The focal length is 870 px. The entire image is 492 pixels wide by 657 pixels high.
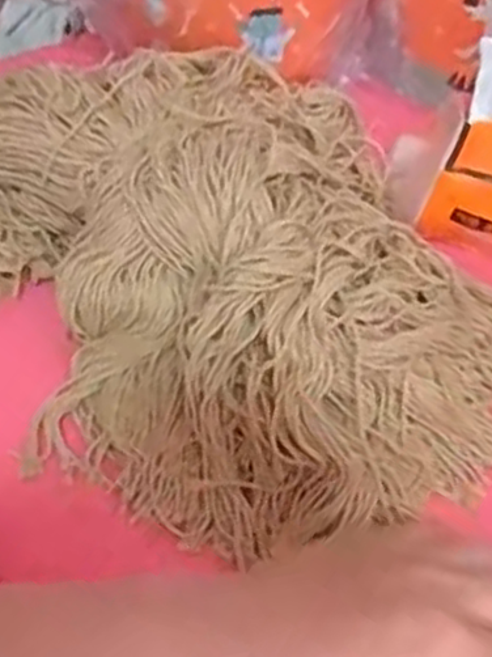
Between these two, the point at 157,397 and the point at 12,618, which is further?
the point at 157,397

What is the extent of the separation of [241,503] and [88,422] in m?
0.085

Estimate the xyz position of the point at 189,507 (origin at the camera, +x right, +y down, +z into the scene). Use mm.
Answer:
(-25, 78, 376)

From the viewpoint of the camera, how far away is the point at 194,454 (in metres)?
0.380

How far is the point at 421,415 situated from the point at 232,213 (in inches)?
4.90

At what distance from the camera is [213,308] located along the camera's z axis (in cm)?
38.1

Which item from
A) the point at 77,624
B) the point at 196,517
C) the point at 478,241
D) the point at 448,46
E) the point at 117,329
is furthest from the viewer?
the point at 448,46

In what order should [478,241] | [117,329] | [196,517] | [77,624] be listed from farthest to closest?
[478,241]
[117,329]
[196,517]
[77,624]

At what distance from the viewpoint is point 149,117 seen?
1.400ft

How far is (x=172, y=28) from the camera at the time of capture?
511mm

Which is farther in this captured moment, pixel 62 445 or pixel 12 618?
pixel 62 445

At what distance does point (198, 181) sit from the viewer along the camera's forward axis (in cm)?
39.8

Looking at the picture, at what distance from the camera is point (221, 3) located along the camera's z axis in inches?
19.17

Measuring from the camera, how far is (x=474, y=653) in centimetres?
26.1

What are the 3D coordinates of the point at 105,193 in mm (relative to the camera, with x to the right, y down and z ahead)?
(-67, -64, 421)

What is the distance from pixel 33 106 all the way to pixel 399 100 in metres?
0.255

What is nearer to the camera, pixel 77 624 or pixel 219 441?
pixel 77 624

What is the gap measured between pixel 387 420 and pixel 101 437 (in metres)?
0.131

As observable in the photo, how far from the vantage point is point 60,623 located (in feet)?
0.936

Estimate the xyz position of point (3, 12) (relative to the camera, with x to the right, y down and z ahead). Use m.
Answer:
(-0.279, -0.360, 1.029)

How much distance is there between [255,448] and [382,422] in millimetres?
58

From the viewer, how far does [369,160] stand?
1.654ft

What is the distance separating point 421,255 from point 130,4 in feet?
0.733
